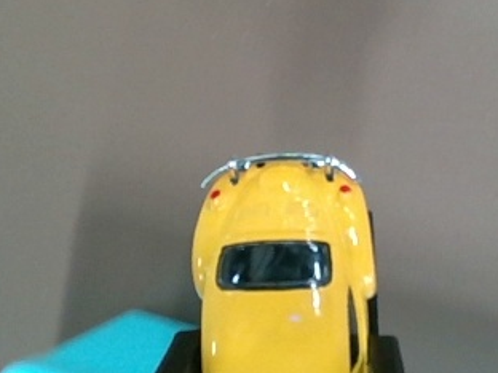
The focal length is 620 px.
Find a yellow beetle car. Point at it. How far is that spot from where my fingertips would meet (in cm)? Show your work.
Where the fingertips would meet: pixel (290, 370), depth ≈ 16.4 cm
Yellow beetle car: pixel (283, 243), depth ≈ 13.9 cm
Ahead = object depth - fingertip depth = 13.9 - 16.4 = -2.5 cm
Right of the fingertips ≈ 0.0 cm
Down from the fingertips ≈ -3.8 cm
Distance = √(ahead² + right² + down²) = √((-2.5)² + 0.0² + (-3.8)²) = 4.5 cm
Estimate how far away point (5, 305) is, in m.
0.365
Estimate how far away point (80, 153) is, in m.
0.351
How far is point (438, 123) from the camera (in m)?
0.325
